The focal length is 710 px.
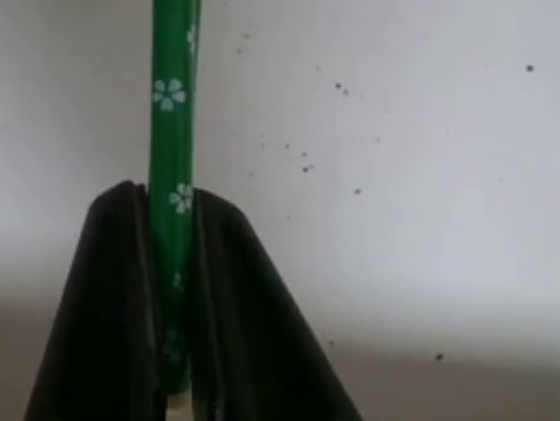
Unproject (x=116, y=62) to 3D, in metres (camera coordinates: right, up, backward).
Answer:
(-0.044, 0.040, -0.187)

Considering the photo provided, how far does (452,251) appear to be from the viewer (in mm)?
237

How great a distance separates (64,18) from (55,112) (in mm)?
26

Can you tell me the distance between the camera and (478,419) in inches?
10.81

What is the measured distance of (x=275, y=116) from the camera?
0.203 meters

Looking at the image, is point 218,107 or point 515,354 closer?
point 218,107

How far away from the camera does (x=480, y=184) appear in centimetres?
22.7

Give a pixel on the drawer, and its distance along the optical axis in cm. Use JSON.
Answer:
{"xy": [465, 123], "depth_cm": 21.6}

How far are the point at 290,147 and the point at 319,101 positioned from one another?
15mm

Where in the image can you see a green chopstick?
(173, 35)

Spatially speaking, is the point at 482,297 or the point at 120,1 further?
the point at 482,297

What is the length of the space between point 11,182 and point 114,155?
0.102 feet

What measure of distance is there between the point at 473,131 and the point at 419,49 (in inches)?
1.21

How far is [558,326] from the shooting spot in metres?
0.259

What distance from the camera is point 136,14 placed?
182 mm

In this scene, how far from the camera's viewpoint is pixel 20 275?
0.210 m

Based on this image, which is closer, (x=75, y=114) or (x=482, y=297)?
(x=75, y=114)

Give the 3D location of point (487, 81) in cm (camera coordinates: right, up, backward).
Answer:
(5.4, 3.5, -21.1)

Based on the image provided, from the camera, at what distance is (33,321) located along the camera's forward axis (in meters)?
0.217
